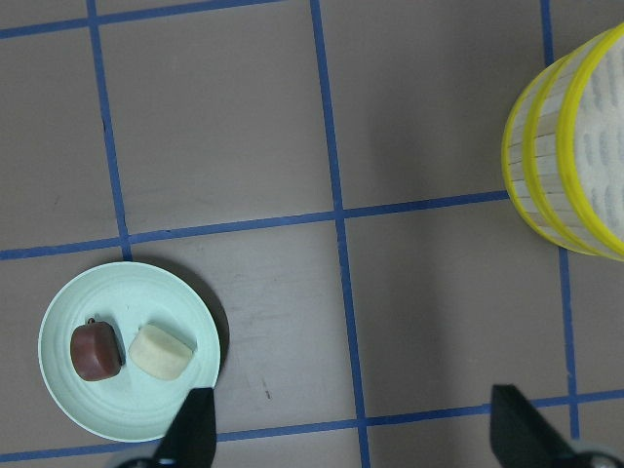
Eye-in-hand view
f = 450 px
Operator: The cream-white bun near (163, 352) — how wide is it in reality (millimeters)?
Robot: 63 mm.
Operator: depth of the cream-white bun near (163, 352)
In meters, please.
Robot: 0.474 m.
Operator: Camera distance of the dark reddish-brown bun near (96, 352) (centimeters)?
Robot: 47.5 cm.
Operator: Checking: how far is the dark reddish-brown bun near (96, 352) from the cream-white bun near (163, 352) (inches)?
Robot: 2.8 in.
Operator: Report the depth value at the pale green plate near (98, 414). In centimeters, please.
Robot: 51.0 cm.
